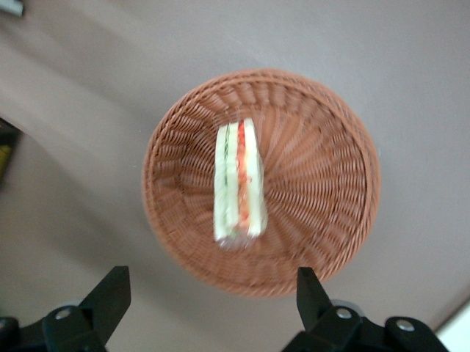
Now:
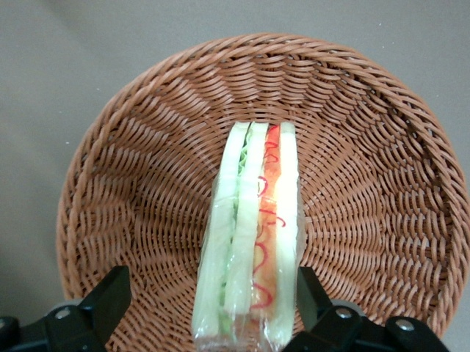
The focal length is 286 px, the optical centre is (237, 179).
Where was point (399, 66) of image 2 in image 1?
[316, 51]
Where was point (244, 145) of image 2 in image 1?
[226, 141]
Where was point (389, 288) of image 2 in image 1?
[345, 197]
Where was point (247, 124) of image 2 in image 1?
[225, 127]
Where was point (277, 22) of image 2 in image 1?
[227, 53]
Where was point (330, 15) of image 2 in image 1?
[259, 35]
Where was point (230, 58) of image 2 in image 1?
[202, 96]
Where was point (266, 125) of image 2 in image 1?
[237, 123]
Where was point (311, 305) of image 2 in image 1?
on the gripper
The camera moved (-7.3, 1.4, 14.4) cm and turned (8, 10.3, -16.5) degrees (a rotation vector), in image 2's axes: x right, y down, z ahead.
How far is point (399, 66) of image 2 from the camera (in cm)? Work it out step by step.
Match in image 1: (316, 51)
Lens distortion: small
Corrected for the turn = (316, 51) rotated by (-8, -10.3, 16.5) degrees = (286, 118)
Shift in x = 286 − 399 = -113 px
Pixels from centre = 286 − 237 = 49 px
Depth = (focal length × move right − pixels from centre × move ahead) / shift = (286 × (-7.3) − 49 × 14.4) / (-113) = (-2087.8 − 705.6) / (-113) = -2793.4 / (-113) = 24.7 cm
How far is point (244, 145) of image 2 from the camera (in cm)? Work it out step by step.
Match in image 1: (226, 141)
Lens distortion: small
Corrected for the turn = (226, 141) rotated by (-8, -10.3, 16.5) degrees = (180, 171)
Shift in x = 180 − 244 = -64 px
Pixels from centre = 180 − 237 = -57 px
Depth = (focal length × move right − pixels from centre × move ahead) / shift = (286 × (-7.3) − (-57) × 14.4) / (-64) = (-2087.8 − (-820.8)) / (-64) = -1267 / (-64) = 19.8 cm
